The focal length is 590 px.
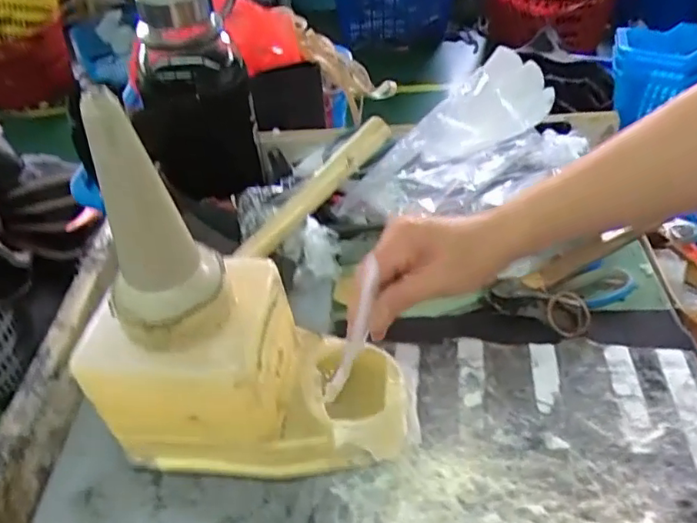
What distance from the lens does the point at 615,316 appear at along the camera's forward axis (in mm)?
512

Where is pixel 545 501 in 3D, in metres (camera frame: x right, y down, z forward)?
(0.131, 0.159, 0.387)

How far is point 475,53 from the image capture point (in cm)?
259.3

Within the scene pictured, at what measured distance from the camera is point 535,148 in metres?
0.586

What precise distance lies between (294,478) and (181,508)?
0.082 metres

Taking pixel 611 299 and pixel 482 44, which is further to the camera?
pixel 482 44

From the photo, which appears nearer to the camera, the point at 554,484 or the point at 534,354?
the point at 554,484

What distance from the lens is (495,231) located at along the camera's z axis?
375mm

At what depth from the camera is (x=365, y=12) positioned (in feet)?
7.960

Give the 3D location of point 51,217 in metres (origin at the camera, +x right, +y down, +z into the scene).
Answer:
(-0.659, -0.098, 1.299)

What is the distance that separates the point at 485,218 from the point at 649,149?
10.6 cm

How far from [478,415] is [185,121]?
35.8 cm

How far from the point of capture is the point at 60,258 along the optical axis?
4.292ft

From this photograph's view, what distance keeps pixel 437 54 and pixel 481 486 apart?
7.880ft

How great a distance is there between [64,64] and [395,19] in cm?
138.7

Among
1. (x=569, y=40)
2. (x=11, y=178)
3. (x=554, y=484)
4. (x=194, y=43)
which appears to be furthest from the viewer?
(x=569, y=40)

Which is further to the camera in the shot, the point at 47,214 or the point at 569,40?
the point at 569,40

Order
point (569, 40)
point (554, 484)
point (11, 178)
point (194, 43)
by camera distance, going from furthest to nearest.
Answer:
point (569, 40), point (11, 178), point (194, 43), point (554, 484)

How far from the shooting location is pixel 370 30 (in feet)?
8.324

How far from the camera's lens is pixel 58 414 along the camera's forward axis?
1.468 feet

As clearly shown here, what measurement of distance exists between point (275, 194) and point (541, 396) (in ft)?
0.975

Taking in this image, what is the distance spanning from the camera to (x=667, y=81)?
3.929ft

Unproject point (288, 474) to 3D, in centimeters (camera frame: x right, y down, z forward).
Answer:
(-4.2, 14.9, 40.9)
